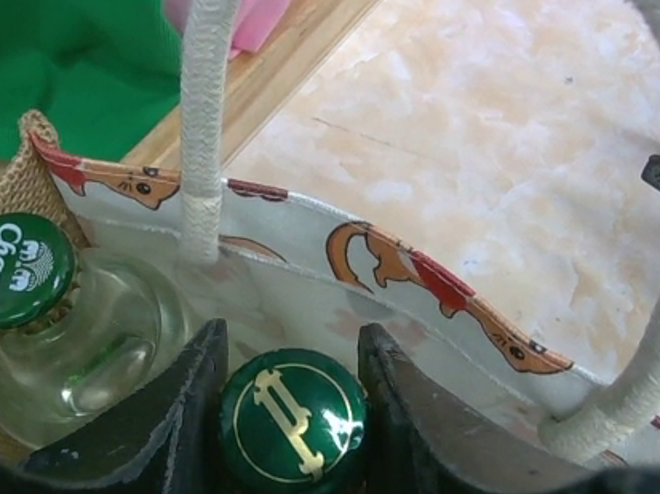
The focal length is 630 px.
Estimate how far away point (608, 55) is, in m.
0.37
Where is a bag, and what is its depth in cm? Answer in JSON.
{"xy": [272, 259], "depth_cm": 18.1}
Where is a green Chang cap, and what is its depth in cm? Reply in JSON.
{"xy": [13, 266], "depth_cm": 12.9}
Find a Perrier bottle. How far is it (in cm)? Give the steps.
Location: (286, 403)
Opposite edges: (224, 474), (363, 474)
Size in the image = 363 - 224 = 139 px
True size ≈ 2.2 cm
Distance from the camera = focal length · true size / size in the image = 630 · 2.2 / 139 = 10.0 cm
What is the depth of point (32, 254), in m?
0.13
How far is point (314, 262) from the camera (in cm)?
17.7
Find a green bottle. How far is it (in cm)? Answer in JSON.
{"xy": [77, 326], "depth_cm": 14.2}
